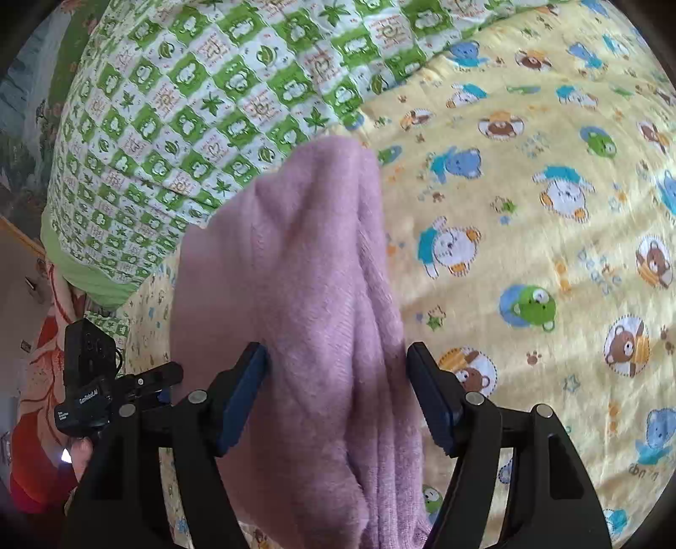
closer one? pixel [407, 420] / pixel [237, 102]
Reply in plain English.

pixel [407, 420]

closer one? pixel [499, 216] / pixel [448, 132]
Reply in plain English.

pixel [499, 216]

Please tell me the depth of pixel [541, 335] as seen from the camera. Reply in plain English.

3.6 inches.

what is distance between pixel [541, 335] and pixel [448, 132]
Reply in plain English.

5.6 inches or so.

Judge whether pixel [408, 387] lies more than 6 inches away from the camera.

no

